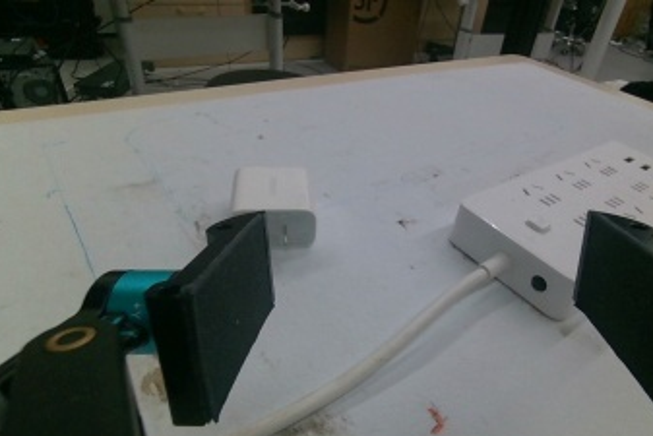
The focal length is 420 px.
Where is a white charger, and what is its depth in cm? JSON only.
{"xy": [272, 190], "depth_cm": 24.0}
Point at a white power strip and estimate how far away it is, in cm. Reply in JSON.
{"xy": [520, 219], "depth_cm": 24.6}
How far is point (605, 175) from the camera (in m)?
0.317
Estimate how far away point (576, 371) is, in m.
0.197
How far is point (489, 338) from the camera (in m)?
0.207
